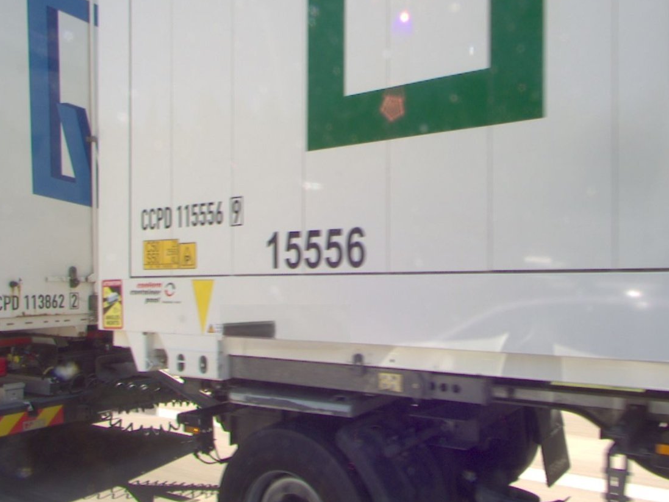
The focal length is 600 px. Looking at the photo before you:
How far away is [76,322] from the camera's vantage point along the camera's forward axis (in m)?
4.18

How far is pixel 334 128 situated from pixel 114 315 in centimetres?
268

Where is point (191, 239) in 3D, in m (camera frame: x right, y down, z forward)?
(-0.67, -0.05, 2.86)

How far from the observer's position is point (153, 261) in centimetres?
468

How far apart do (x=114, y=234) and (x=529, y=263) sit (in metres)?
3.32

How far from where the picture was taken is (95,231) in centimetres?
429

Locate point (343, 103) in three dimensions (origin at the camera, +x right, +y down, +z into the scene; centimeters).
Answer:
(4, -56, 240)

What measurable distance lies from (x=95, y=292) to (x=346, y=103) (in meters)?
2.66

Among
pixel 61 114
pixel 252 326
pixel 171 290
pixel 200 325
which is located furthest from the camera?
pixel 171 290

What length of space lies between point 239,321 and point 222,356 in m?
0.19

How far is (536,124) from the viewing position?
1.97 m

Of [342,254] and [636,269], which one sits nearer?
[636,269]

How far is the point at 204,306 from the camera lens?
277 cm

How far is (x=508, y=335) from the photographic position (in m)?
1.99

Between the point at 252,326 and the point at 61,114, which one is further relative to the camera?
the point at 61,114

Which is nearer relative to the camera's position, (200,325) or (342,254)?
(342,254)

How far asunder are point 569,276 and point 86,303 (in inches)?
133

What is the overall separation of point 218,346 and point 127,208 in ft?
7.07

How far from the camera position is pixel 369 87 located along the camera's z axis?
2350 millimetres

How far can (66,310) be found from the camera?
4.08 metres

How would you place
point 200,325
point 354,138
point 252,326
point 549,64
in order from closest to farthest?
point 549,64 → point 354,138 → point 252,326 → point 200,325

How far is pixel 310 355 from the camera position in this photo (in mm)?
2437

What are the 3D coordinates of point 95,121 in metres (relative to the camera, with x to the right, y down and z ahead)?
(-1.66, -0.86, 4.32)
